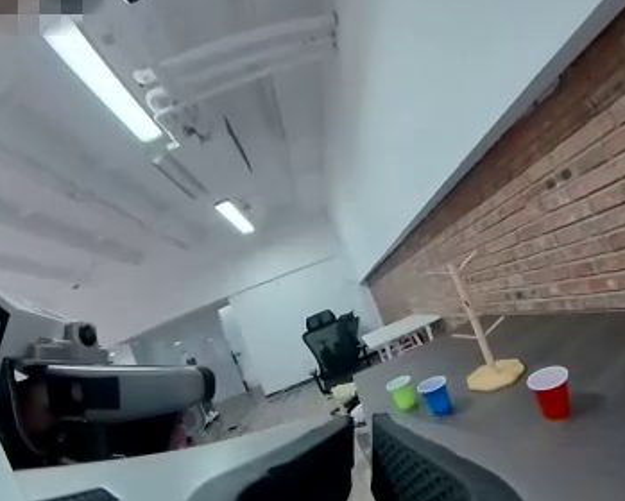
Which object has the greater depth, pixel <285, 371> or pixel <412, 72>? Reply in plain English. Looking at pixel <285, 371> and pixel <412, 72>, the one further back is pixel <285, 371>.
If I'm looking through this camera, how far away is the red cup? Give it in m. Round it. Reply in plain English. Don't guess: give "none" if it isn't shown. Seen from the camera, the red cup lies at a depth of 0.3 metres.
